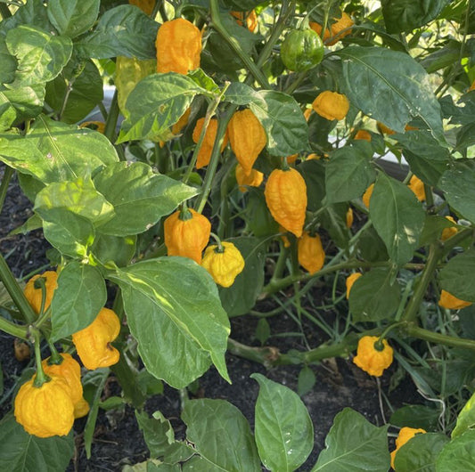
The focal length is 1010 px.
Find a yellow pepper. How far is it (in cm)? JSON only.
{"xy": [287, 199], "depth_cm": 87.0}
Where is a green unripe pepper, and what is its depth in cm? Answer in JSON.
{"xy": [301, 50], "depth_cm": 79.0}
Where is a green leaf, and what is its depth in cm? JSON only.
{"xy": [175, 318], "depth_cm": 67.6}
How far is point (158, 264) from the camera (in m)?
0.716
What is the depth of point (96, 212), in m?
0.691
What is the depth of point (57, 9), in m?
0.765
